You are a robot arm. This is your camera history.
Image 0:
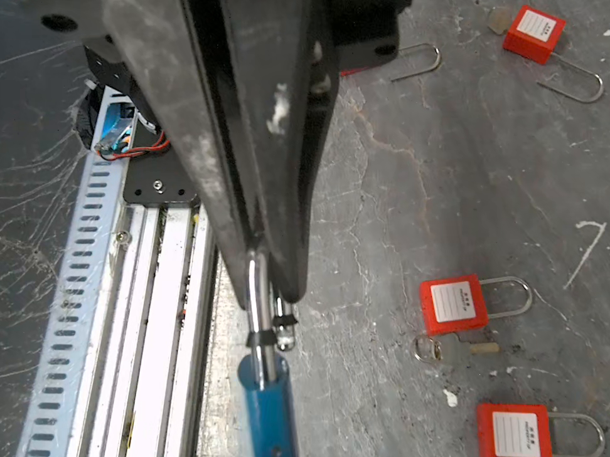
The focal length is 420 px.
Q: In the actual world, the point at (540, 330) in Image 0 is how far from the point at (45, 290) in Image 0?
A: 41.5 centimetres
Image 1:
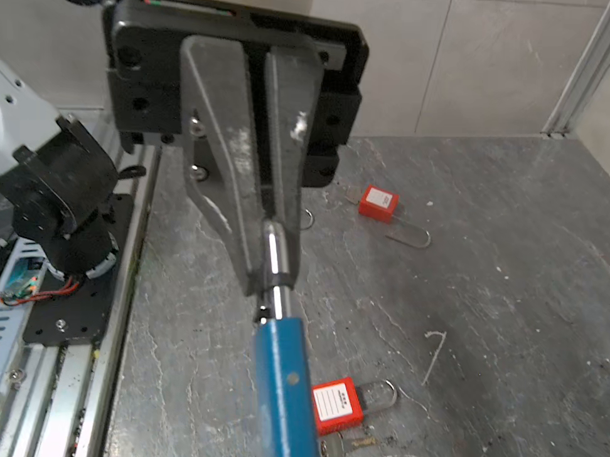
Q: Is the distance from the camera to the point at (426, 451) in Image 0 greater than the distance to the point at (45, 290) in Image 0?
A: no
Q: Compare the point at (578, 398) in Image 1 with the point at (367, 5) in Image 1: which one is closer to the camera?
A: the point at (578, 398) in Image 1
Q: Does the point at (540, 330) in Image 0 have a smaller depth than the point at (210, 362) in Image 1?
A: yes
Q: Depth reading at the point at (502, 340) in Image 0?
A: 32.1 centimetres
